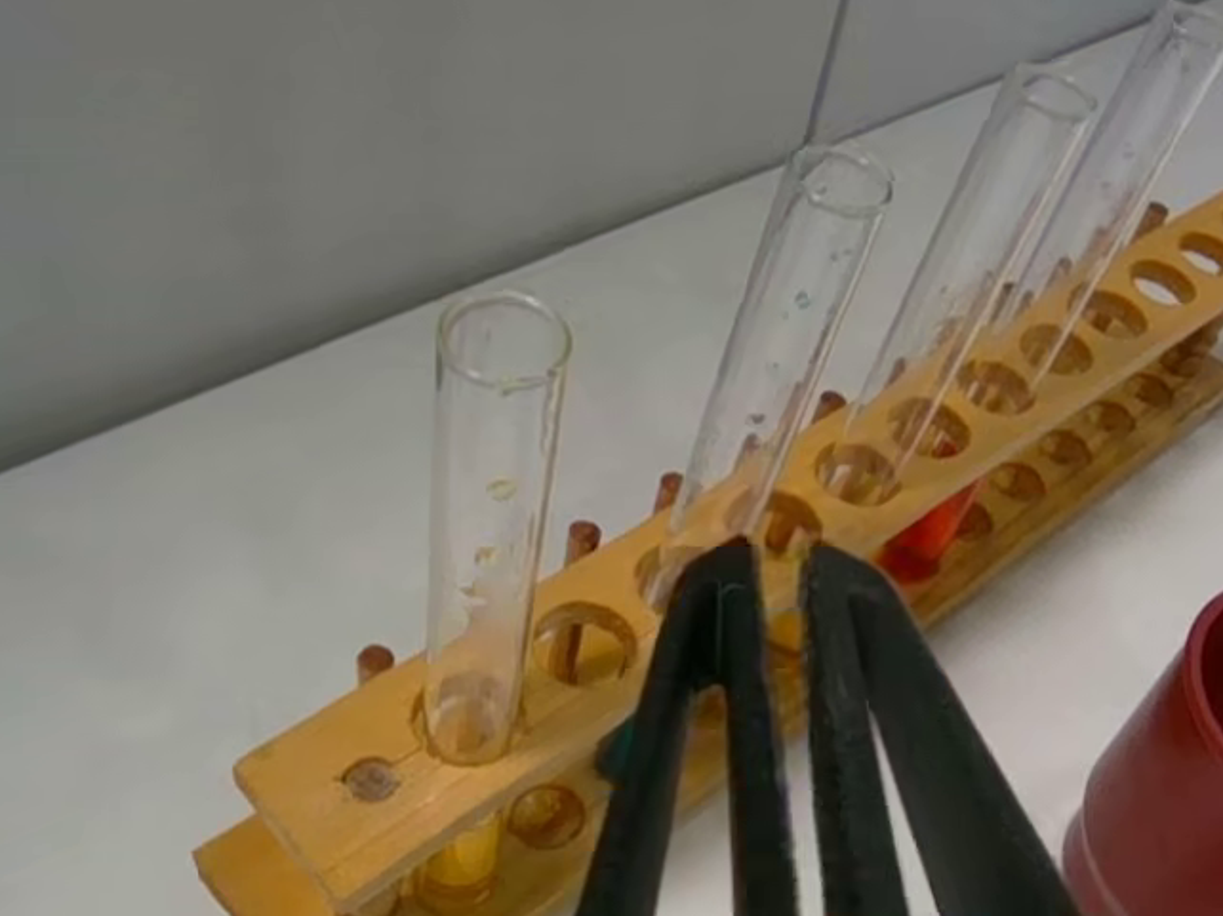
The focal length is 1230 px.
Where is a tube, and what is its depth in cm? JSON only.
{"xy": [833, 181], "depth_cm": 19.8}
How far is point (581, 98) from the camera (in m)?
0.450
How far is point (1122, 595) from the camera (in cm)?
41.4
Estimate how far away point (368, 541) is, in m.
0.381
